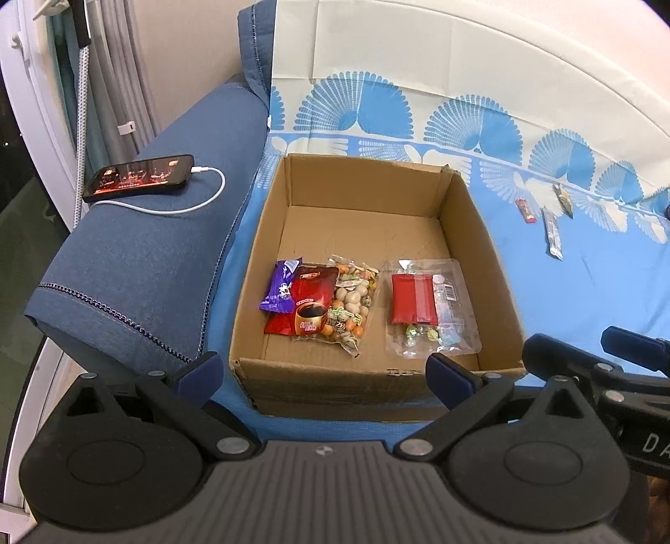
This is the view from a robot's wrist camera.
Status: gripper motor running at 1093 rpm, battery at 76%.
Let me know the depth of the spot at (x=255, y=223). Round it. Tell me briefly.
Approximately 52 cm.
Camera-wise, the spot at (x=386, y=141) or the spot at (x=100, y=215), which is closer? Answer in a sentence.
Pretty sure it's the spot at (x=100, y=215).
Please tell me whether the spot at (x=153, y=341) or the purple wrapper near (x=280, y=286) is farther from the camera. Answer in a sentence.
The farther one is the purple wrapper near (x=280, y=286).
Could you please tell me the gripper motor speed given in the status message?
1093 rpm
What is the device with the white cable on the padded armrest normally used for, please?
It is a phone, normally used for calls, messages and apps.
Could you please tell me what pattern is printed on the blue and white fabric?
Blue and white fan or shell shapes
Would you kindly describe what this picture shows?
A black robotic gripper is in front of an open cardboard box holding several packaged snacks, set on blue and white patterned fabric beside a blue padded armrest with a phone on it.
